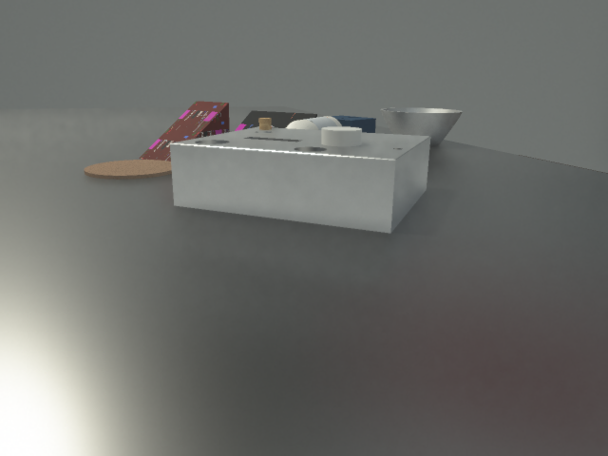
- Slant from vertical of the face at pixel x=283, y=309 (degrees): 90 degrees
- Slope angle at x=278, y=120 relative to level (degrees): 31 degrees
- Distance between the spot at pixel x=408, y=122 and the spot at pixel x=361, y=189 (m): 0.455 m
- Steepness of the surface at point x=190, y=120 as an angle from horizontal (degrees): 34 degrees
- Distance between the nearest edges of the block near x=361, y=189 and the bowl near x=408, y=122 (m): 0.287 m
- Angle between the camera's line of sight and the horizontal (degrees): 17 degrees
